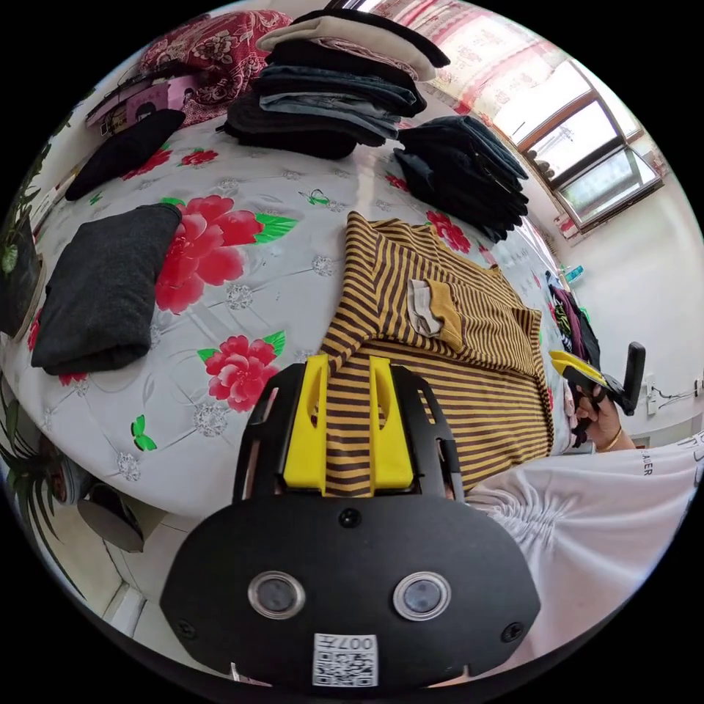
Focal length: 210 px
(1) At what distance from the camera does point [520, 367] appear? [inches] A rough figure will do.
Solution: Approximately 14 inches.
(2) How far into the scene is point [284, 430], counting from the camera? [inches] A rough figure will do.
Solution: Approximately 3 inches.
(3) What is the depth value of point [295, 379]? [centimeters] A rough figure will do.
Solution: Approximately 10 centimeters.
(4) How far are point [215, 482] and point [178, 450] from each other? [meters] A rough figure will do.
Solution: Approximately 0.05 meters.
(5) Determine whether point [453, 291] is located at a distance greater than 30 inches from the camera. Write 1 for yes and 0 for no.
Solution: 0
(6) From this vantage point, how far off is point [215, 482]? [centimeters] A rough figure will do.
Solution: Approximately 16 centimeters.
